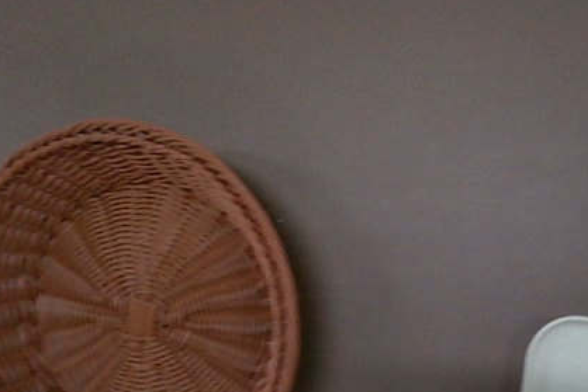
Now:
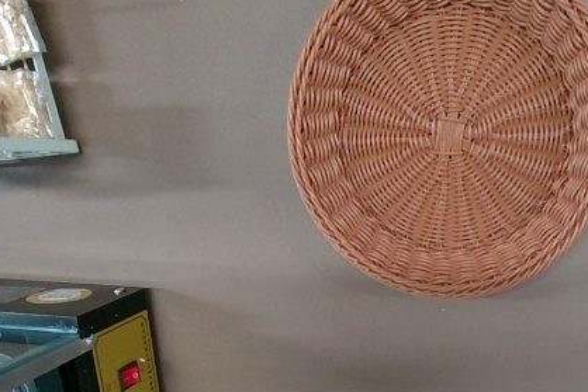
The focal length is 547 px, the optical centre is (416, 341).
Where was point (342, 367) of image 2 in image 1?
out of view
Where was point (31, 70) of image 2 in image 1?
out of view
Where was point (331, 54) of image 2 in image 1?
[8, 217]
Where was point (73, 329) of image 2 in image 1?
out of view
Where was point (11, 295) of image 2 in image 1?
out of view
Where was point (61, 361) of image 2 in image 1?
out of view
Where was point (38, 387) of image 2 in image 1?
out of view
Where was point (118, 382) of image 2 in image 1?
out of view
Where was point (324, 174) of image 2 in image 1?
out of view
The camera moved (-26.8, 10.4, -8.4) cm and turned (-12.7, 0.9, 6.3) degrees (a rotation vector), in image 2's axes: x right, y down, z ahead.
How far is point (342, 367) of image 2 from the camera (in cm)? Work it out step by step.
Same point in image 1: out of view, so can't triangulate
Depth by eye ≈ 62.7 cm
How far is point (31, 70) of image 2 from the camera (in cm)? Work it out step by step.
Same point in image 1: out of view, so can't triangulate
Depth by eye ≈ 54.1 cm
